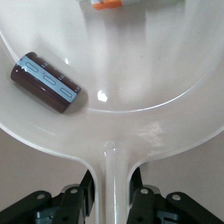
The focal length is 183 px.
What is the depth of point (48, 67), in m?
0.167
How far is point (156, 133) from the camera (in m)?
0.162
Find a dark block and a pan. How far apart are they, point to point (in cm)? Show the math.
Dark block: pixel (45, 88), depth ≈ 16.3 cm
Pan: pixel (162, 71), depth ≈ 18.0 cm
Gap in the image plane ≈ 10.9 cm
Depth gap = 18.0 - 16.3 = 1.7 cm
Distance = sqrt(gap in the image plane^2 + depth gap^2) = sqrt(10.9^2 + 1.7^2) = 11.0 cm
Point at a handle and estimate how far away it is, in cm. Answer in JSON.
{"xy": [114, 179], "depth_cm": 13.9}
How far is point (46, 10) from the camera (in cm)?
16.4
